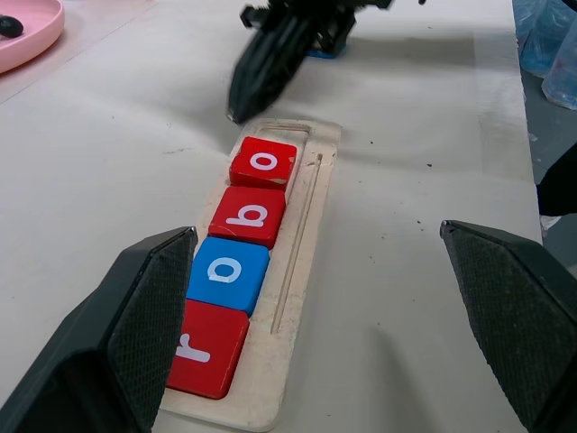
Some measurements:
Operator: The long pale wooden tray near (x=251, y=405) stays put; to reach it, must the red letter block near (x=263, y=162) move farther from the camera or closer to it?
Robot: closer
Operator: Is the red letter block near (x=263, y=162) less than 41 mm wide? Reply YES or NO.
Robot: YES
Operator: Looking through the camera, how would the red letter block near (x=263, y=162) have to move, left/right, up/down and forward/back, to end up at the blue tile near (x=229, y=268)? I need it in millimeters. Roughly is fine. Count right and up and forward as positive.
Robot: (-12, -50, -36)
